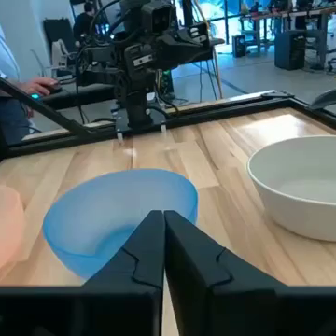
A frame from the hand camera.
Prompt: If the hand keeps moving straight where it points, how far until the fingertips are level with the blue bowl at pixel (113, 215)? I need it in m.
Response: 0.238 m

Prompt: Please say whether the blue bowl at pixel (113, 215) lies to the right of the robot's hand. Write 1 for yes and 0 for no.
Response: 0

